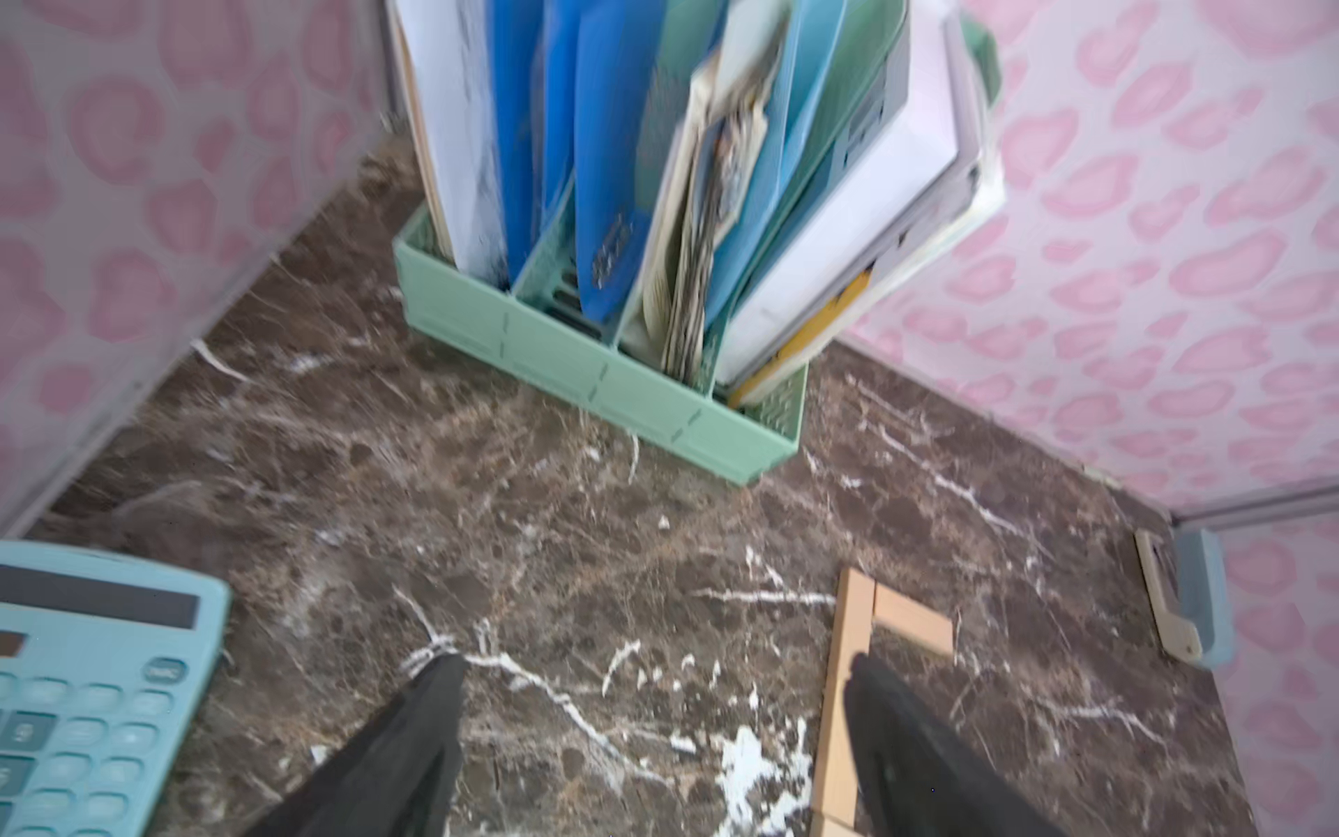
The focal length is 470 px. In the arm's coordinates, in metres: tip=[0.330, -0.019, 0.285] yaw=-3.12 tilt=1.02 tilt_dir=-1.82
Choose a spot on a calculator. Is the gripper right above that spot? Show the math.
Calculator: at (109, 623)
Spot straight below the gripper: (498, 687)
Gap right in the picture: about -0.194 m
Gap up in the picture: about 0.027 m
Picture right, in the arm's axes = (cos(yaw), sin(yaw)) = (cos(-3.12), sin(-3.12)) = (-1.000, -0.022)
Picture up, in the arm's axes = (-sin(yaw), cos(yaw)) = (0.022, -1.000)
Move = gap right * picture right + gap up * picture up = -0.194 * (-1.000, -0.022) + 0.027 * (0.022, -1.000) = (0.195, -0.023) m
Target = tip + move = (0.330, -0.019) + (0.195, -0.023) = (0.525, -0.042) m
Length of the move = sqrt(0.195^2 + (-0.023)^2) = 0.196 m
Lined up (within 0.02 m)? 0.196 >= 0.02, so no
